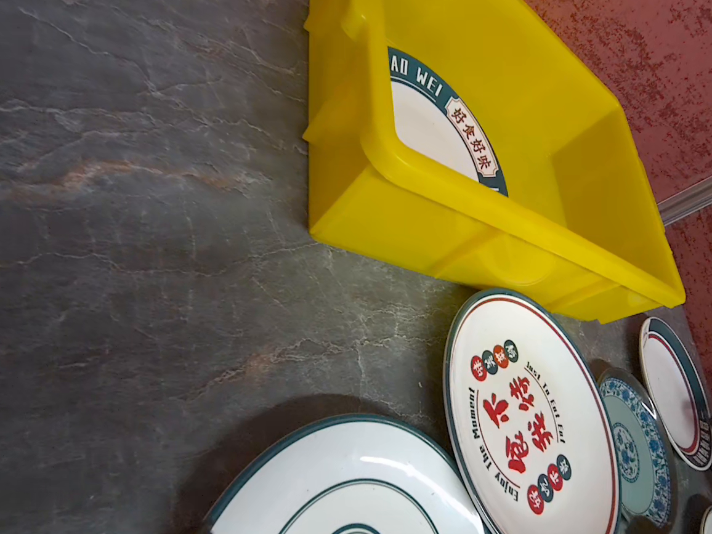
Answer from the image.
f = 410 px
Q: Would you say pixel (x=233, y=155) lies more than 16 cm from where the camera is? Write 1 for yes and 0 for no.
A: 1
